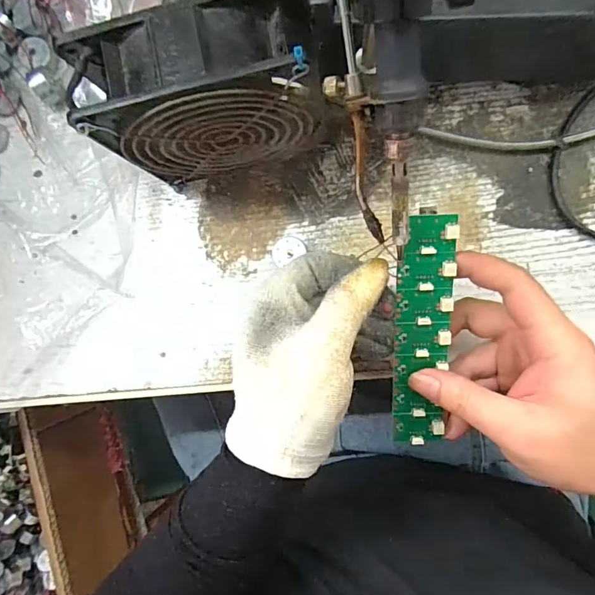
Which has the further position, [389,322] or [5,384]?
[5,384]

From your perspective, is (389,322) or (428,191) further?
(428,191)

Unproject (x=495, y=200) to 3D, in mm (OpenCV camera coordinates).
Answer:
(132, -64, 303)

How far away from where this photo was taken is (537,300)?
0.222 metres

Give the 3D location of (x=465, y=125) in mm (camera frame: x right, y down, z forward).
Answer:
(113, -115, 307)

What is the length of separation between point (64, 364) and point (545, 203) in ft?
1.180

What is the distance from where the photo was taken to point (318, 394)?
21.8 cm

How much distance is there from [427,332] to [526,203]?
0.123 m

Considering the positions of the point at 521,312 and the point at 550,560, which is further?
the point at 550,560

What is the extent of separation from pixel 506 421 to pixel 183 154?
23.4cm

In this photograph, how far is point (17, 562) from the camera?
526 millimetres

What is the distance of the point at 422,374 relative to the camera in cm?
25.2

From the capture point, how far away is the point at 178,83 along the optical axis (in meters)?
0.211

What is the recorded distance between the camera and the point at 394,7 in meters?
0.172

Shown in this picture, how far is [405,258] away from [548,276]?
0.399ft

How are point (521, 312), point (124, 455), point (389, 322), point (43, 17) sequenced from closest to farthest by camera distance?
point (521, 312)
point (389, 322)
point (43, 17)
point (124, 455)

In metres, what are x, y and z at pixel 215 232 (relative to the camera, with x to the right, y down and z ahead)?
(-0.059, -0.047, 0.330)

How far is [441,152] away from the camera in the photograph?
12.17 inches

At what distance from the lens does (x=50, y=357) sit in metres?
0.341

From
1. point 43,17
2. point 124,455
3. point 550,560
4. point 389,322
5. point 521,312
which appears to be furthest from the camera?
point 124,455

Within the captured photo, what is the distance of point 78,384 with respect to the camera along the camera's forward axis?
34.0cm

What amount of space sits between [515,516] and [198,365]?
26.5 cm

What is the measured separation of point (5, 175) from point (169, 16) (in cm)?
22.0
